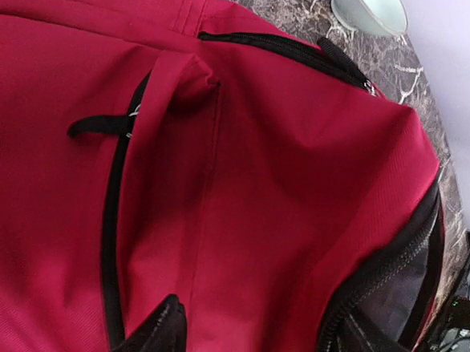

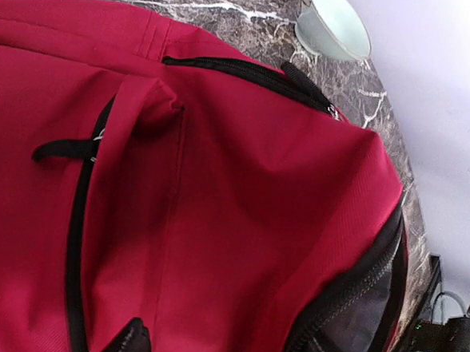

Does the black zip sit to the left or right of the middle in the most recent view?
right
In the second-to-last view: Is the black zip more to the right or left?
right
